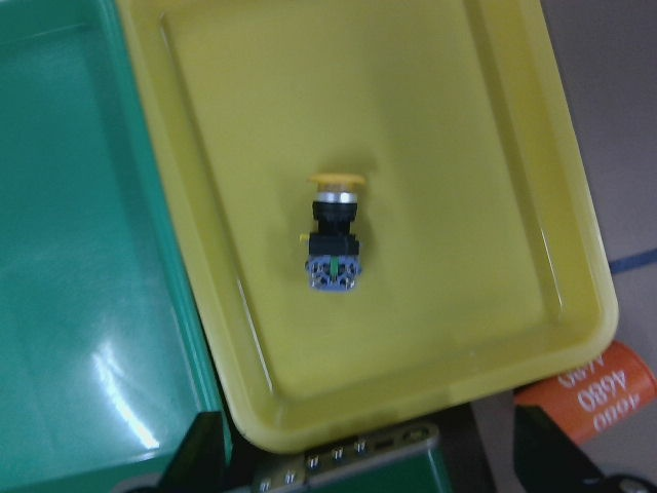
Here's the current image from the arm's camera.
**I'd like the distance from the camera to pixel <613, 28>. In millimeters, please. Just the number.**
336

**Guess how far pixel <183, 162> is from the lens. In millimeters, please. Just the number.**
301

**How far is pixel <69, 226> from me, looking through this camera (millimeters)? Just the number.**
321

**What distance is pixel <263, 68> from the camera at (millimeters)? Just the number.**
323

**What's the length of the vector from pixel <69, 226> to pixel <351, 203> (millimeters)? Just the number.**
191

**How far apart are pixel <613, 28> and pixel <183, 162> in real space, point to point (millimeters)? Just the number.**
312

